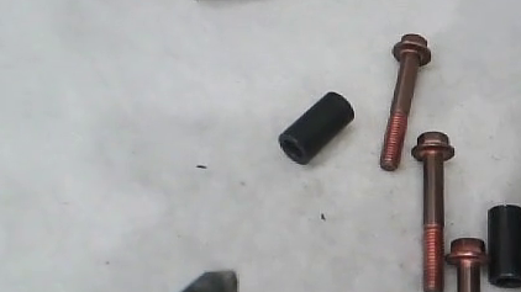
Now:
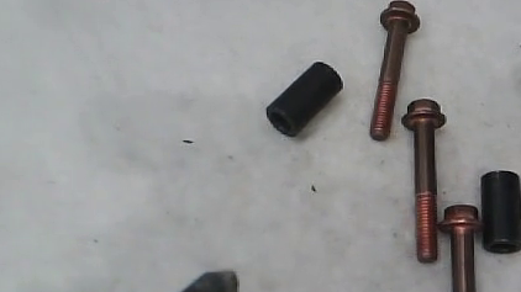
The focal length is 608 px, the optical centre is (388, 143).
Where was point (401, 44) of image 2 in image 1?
[413, 77]
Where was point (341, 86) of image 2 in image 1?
[352, 116]
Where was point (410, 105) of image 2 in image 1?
[420, 137]
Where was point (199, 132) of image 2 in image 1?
[212, 158]
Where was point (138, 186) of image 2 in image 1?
[151, 209]
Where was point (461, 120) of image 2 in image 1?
[469, 153]
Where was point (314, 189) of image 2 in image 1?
[323, 217]
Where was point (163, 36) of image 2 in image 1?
[181, 62]
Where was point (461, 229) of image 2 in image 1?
[467, 262]
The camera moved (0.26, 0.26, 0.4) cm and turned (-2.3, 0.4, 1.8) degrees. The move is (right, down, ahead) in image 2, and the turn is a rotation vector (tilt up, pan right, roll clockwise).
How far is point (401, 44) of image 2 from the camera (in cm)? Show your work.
In image 1: (413, 77)
Lens distortion: small
Without the rotation = (413, 77) rotated by (2.3, -0.4, -1.8) degrees = (406, 52)
Shift in y = 52 - 44 = 8 px, too small to triangulate
Estimated depth ≈ 29.6 cm
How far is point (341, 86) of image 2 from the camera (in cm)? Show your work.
In image 1: (352, 116)
Lens distortion: small
Without the rotation = (352, 116) rotated by (2.3, -0.4, -1.8) degrees = (346, 93)
Shift in y = 93 - 86 = 7 px, too small to triangulate
Estimated depth ≈ 27.7 cm
